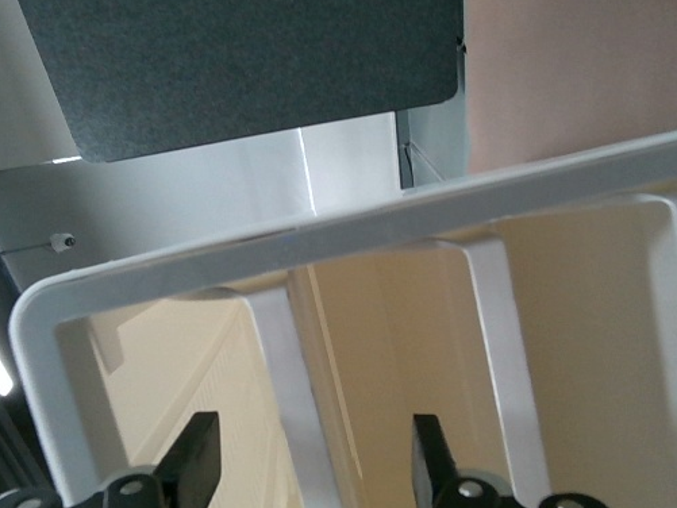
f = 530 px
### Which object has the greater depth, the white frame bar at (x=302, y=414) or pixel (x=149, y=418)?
pixel (x=149, y=418)

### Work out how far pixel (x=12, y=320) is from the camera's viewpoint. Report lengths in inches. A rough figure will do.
roughly 6 in

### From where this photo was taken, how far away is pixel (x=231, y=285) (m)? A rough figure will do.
roughly 0.16 m

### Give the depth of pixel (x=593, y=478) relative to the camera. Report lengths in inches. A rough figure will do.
roughly 8 in

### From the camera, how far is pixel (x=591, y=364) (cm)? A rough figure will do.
roughly 20 cm

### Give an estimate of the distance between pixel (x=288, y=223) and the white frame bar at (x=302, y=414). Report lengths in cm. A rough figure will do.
roughly 6 cm

